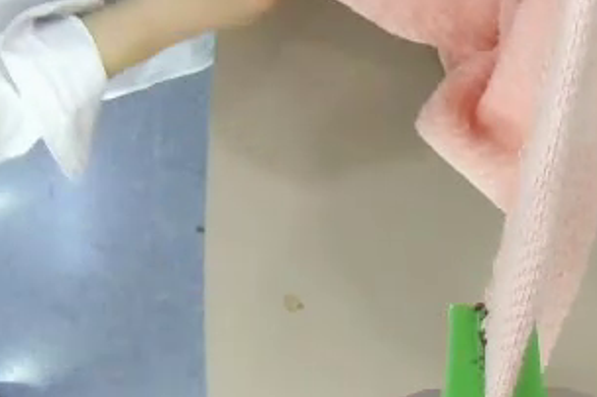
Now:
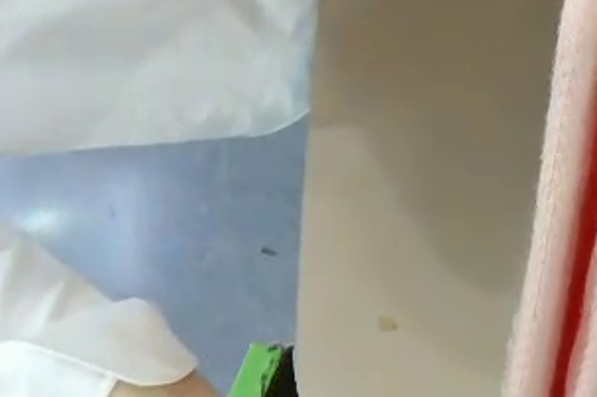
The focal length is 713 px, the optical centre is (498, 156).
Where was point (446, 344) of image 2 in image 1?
[352, 324]
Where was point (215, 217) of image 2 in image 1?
[152, 195]
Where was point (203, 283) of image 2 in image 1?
[141, 262]
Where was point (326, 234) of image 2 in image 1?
[232, 210]
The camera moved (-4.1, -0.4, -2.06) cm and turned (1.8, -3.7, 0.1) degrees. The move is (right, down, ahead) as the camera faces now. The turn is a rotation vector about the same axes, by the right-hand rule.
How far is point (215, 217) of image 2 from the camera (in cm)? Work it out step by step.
Match in image 1: (152, 195)
Lens distortion: too large to triangulate
Estimated depth ≈ 181.9 cm
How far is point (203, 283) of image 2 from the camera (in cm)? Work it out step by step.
Match in image 1: (141, 262)
Lens distortion: too large to triangulate
Estimated depth ≈ 187.1 cm
